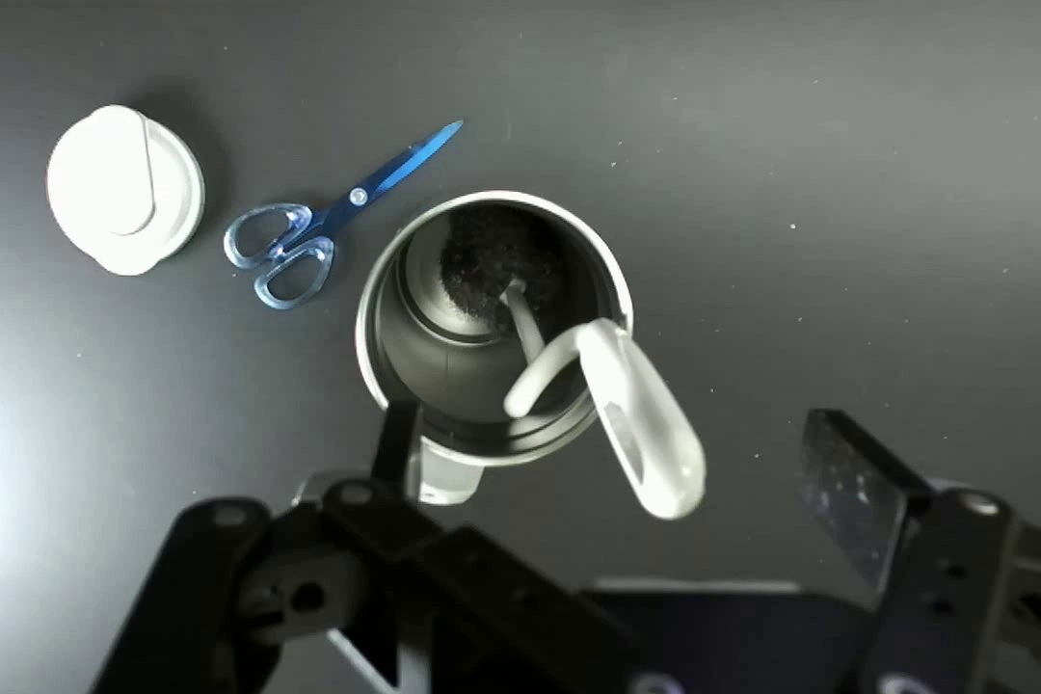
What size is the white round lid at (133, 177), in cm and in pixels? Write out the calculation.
True size ≈ 8.8 cm
Endpoints: (76, 244), (172, 132)
Size in the image = √((172 - 76)² + (244 - 132)²) = 148 px
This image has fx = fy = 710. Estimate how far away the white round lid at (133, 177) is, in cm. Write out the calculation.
Depth = focal length · true size / size in the image = 710 · 8.8 / 148 = 42.2 cm
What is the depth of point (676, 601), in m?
0.094
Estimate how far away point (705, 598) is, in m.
0.095
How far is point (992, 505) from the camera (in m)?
0.115
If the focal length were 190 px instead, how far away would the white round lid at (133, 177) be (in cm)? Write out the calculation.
Depth = focal length · true size / size in the image = 190 · 8.8 / 148 = 11.3 cm
